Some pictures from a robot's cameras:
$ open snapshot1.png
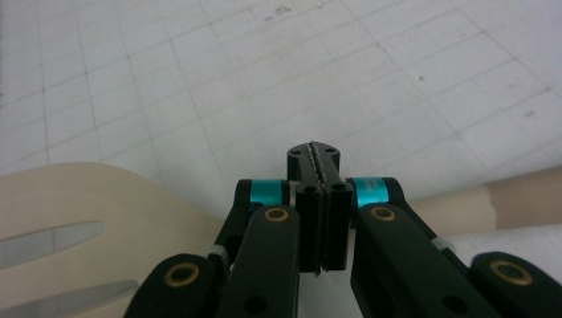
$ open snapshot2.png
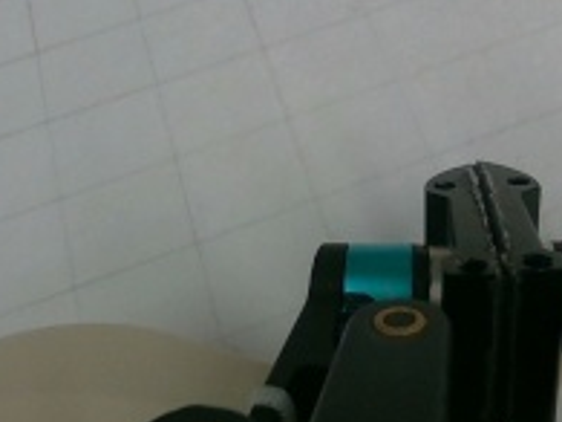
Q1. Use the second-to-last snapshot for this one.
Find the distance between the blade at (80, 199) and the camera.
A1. 10.3cm

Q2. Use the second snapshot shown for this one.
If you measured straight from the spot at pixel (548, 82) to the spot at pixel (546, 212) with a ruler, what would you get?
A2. 3.0cm

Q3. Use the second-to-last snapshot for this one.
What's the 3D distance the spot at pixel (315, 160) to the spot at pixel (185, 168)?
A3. 6.2cm

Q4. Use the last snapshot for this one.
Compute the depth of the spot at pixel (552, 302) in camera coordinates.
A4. 6.9cm

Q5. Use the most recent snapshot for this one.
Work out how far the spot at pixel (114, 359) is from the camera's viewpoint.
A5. 10.4cm

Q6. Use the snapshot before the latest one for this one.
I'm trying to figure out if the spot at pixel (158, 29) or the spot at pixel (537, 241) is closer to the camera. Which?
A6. the spot at pixel (537, 241)

